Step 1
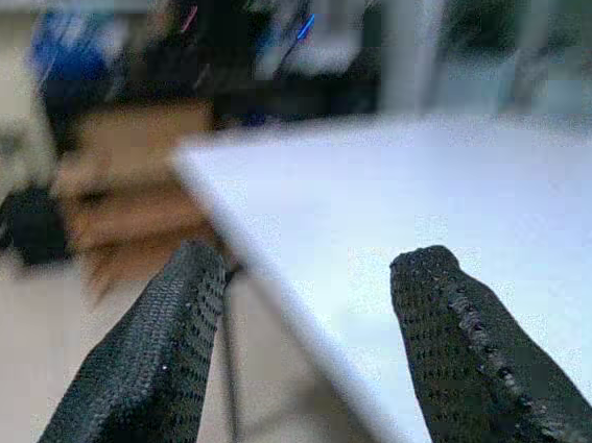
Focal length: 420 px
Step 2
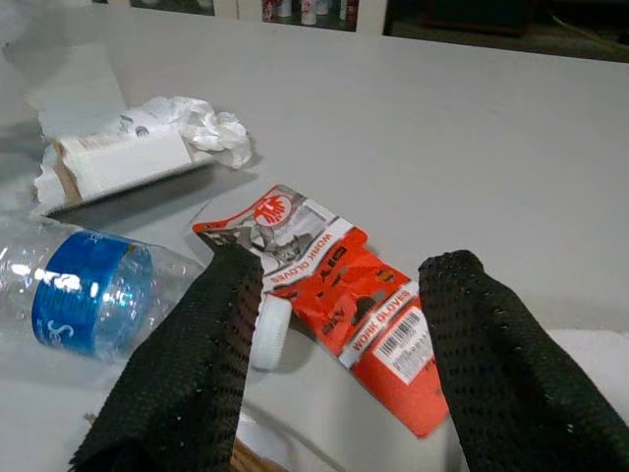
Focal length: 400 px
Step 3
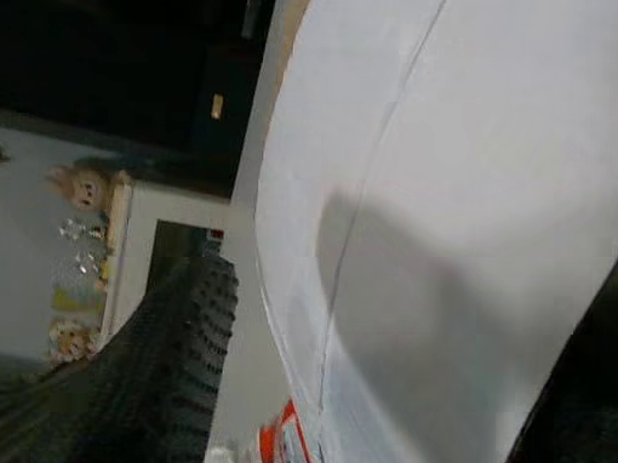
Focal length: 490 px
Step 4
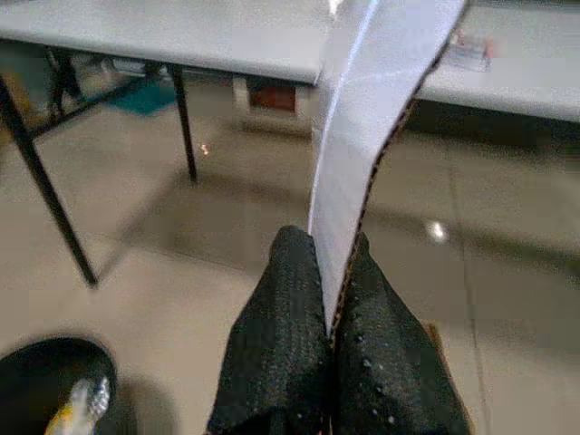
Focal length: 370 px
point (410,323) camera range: 6.4 cm
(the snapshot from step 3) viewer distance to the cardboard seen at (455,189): 7.4 cm
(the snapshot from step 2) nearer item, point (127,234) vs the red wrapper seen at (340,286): The red wrapper seen at (340,286)
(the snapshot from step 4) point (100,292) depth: 101.1 cm
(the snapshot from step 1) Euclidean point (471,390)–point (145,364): 5.1 cm
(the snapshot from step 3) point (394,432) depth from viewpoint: 8.6 cm
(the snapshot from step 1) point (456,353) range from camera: 7.2 cm
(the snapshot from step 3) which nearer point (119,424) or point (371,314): Point (119,424)
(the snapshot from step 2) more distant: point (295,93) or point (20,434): Point (295,93)
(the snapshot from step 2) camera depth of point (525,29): 87.9 cm
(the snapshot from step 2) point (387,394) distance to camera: 16.6 cm
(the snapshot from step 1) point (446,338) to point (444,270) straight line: 1.5 cm
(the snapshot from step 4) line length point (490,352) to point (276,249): 102.9 cm
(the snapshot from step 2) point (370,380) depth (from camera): 17.0 cm
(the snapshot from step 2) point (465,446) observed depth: 7.8 cm
